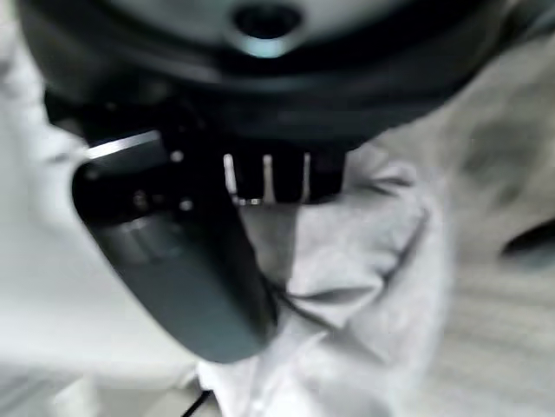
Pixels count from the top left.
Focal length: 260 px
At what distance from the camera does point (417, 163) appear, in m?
About 0.094 m.
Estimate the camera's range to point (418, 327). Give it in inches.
About 3.6 in.
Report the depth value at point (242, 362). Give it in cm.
About 9.7 cm.
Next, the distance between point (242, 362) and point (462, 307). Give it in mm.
About 582 mm.
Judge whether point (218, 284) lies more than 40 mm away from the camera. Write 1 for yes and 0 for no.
1
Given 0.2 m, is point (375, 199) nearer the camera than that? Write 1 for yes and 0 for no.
1
